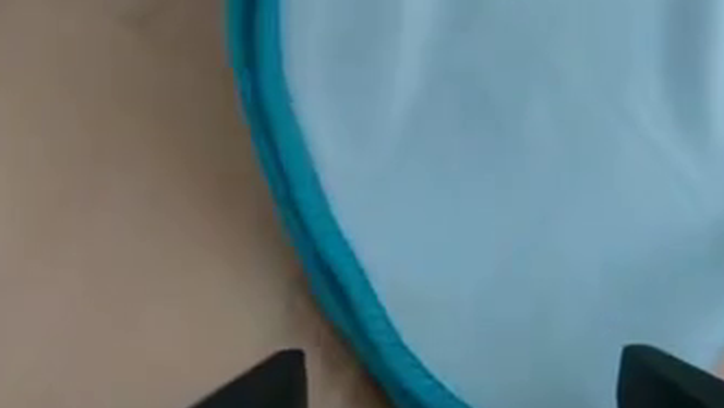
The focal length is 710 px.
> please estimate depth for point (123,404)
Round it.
Roughly 4 in from the viewpoint.
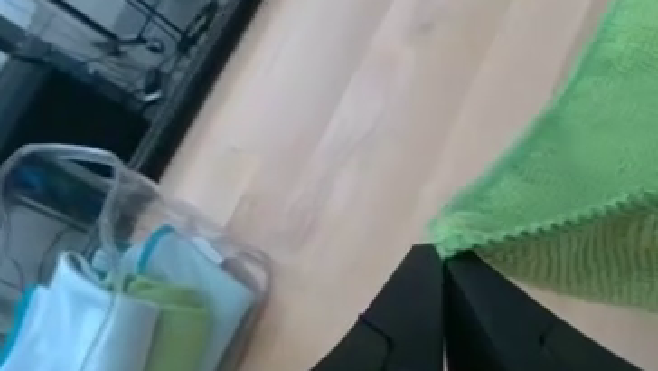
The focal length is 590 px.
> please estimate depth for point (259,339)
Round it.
Roughly 13 in from the viewpoint.
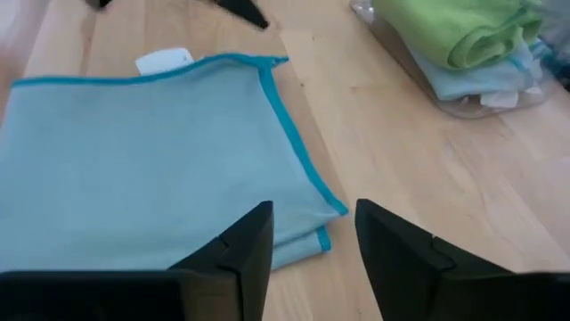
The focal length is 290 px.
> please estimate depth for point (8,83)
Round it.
Roughly 9 in from the viewpoint.
